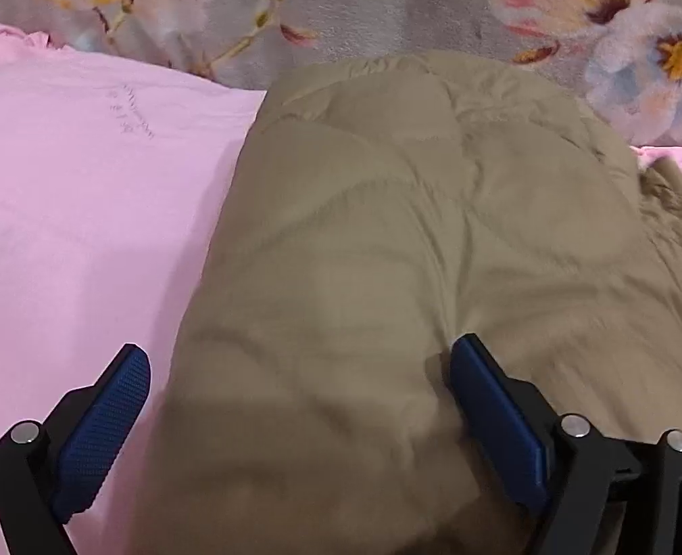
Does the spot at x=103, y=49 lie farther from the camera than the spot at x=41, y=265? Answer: Yes.
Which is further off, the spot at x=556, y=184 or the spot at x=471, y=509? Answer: The spot at x=556, y=184.
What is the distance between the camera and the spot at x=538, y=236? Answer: 0.138 m.
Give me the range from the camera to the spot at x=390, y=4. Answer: 0.332 m.
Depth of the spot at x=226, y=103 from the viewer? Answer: 0.357 m.
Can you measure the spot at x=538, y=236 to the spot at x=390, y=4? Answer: 0.312 m.
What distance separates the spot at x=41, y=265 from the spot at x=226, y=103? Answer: 0.240 m.
